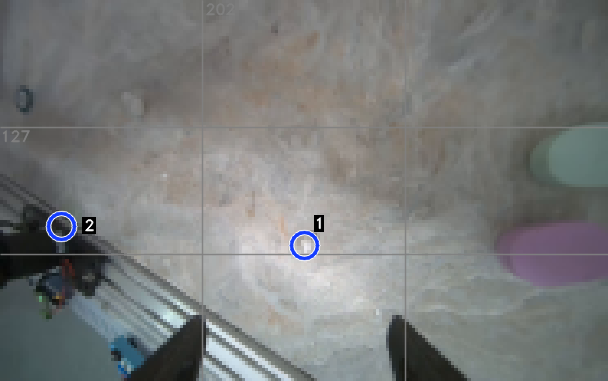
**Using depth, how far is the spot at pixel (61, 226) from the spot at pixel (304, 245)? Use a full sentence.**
Measured point to point, the spot at pixel (61, 226) and the spot at pixel (304, 245) are 42.2 centimetres apart.

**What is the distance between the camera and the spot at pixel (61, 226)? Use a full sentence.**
The spot at pixel (61, 226) has a depth from the camera of 35.7 centimetres.

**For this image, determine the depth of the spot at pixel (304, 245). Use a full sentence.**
The camera is separated from the spot at pixel (304, 245) by 22.6 centimetres.

